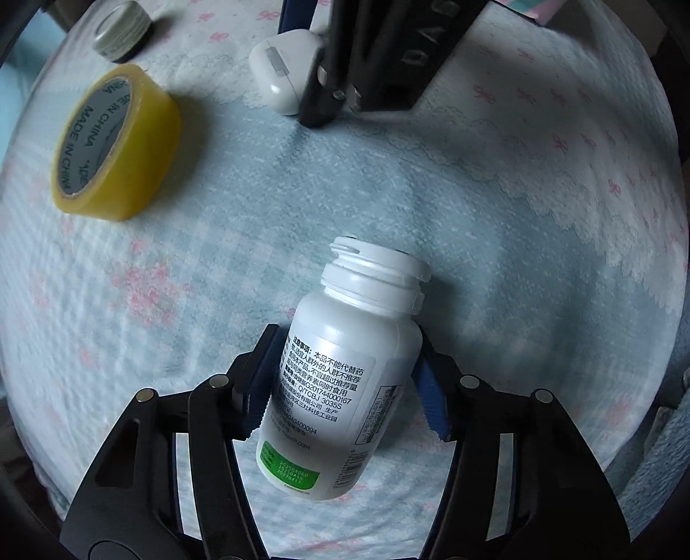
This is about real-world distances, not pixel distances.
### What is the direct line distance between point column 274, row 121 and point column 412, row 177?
7.7 cm

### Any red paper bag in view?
nope

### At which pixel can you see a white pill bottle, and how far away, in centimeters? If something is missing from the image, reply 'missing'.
column 345, row 375, 8.1 cm

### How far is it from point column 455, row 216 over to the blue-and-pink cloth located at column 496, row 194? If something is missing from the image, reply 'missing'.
2.8 cm

